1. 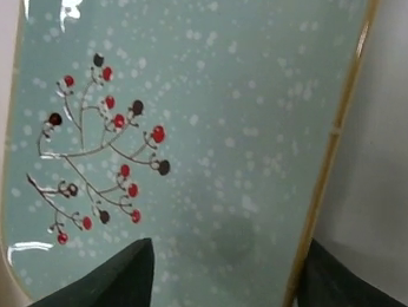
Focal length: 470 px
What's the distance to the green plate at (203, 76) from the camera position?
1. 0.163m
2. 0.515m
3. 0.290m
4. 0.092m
1.

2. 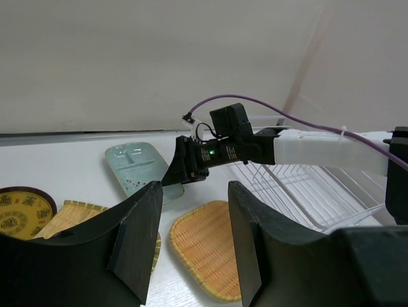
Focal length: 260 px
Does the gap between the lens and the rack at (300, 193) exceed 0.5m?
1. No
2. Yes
2.

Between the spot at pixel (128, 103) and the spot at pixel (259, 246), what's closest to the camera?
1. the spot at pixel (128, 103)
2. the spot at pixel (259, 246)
2.

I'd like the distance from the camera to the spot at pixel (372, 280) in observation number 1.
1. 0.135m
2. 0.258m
1.

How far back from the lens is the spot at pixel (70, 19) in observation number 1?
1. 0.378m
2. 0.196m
2.

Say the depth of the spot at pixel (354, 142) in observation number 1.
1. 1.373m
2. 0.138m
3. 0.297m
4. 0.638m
2.

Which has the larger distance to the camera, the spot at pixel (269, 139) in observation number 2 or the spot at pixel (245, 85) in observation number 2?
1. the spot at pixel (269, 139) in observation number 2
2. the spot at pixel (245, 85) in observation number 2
2.

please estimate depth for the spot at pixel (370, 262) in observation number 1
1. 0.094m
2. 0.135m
2.

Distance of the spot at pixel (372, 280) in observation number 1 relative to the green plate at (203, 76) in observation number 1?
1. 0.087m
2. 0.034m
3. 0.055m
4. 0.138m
1.

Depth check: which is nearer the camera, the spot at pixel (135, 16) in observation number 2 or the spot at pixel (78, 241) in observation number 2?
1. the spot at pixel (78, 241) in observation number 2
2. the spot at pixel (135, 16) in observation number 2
1.

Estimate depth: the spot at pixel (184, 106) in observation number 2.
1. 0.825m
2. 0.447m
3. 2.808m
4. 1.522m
1.

